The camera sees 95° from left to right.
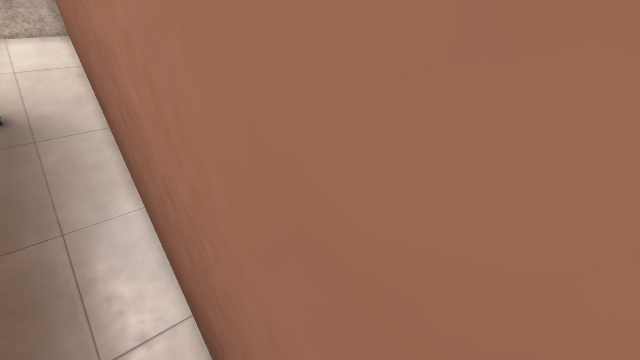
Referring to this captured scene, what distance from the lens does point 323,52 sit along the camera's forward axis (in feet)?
0.23

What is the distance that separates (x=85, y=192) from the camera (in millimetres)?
1088

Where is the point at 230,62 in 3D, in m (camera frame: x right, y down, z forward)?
(-0.035, -0.046, 0.115)

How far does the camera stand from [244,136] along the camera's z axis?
12.8 cm

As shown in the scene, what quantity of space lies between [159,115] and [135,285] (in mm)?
914

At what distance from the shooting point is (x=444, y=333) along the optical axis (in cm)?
7.1

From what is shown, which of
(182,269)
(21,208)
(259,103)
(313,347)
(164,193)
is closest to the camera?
(259,103)

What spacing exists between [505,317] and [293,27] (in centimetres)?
8.2

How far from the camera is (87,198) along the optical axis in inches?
42.40

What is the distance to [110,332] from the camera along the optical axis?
0.86 m

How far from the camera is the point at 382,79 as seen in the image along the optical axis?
6.1cm

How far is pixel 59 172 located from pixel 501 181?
4.793 feet

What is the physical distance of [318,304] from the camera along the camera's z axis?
0.12 metres

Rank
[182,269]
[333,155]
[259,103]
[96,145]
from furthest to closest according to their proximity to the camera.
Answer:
[96,145] > [182,269] > [259,103] > [333,155]

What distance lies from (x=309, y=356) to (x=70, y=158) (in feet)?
4.59

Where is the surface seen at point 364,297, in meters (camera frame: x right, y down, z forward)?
(0.014, 0.037, 0.094)

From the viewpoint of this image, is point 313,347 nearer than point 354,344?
No

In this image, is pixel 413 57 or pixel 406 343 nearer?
pixel 413 57

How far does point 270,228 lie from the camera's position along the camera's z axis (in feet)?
0.46

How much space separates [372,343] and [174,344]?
3.330 ft

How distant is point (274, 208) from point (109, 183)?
4.199 ft

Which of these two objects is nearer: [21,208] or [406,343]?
[406,343]

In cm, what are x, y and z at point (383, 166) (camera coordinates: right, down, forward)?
(1.5, -0.3, 6.8)
